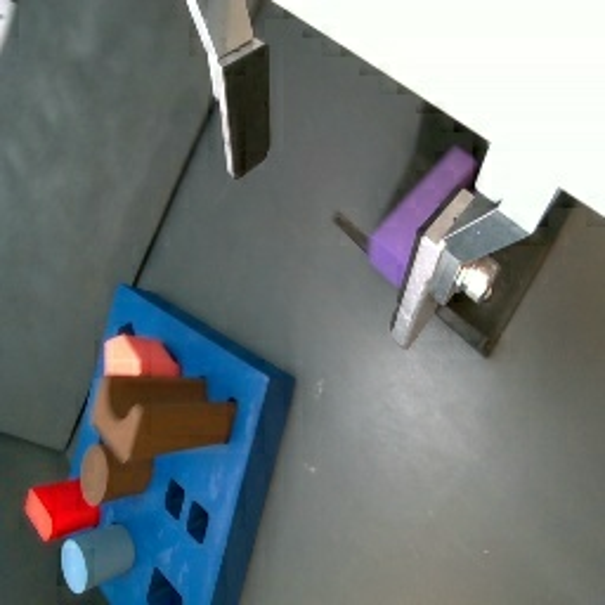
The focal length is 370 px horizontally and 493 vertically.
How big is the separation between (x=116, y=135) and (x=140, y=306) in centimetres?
16.0

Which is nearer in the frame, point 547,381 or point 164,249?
point 547,381

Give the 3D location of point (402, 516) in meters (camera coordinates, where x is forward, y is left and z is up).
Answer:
(0.296, -0.086, -0.127)

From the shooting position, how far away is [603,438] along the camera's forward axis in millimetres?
241

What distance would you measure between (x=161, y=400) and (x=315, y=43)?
31.0 cm

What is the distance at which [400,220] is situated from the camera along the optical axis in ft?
0.831

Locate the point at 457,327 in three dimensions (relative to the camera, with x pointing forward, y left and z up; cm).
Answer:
(23.4, -10.3, -1.1)

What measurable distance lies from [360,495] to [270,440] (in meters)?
0.087

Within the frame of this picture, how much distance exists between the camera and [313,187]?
37.3 cm

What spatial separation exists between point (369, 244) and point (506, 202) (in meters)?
0.166

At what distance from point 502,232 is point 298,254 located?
0.284 meters

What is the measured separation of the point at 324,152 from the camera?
0.371m

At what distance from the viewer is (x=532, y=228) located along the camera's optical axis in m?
0.088

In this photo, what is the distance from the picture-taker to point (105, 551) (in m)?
0.345

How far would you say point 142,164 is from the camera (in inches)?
17.72

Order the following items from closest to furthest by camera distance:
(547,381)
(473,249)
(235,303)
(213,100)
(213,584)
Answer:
(473,249)
(547,381)
(213,584)
(235,303)
(213,100)

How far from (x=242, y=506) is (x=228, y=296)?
0.167 m

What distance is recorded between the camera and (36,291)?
1.508ft

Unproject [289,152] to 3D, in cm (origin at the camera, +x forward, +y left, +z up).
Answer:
(39.2, 0.6, 12.2)

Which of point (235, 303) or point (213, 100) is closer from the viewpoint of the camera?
point (235, 303)

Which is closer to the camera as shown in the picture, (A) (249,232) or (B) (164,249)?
(A) (249,232)

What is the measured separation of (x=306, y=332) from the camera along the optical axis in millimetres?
358

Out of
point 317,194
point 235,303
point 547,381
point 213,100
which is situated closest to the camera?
point 547,381
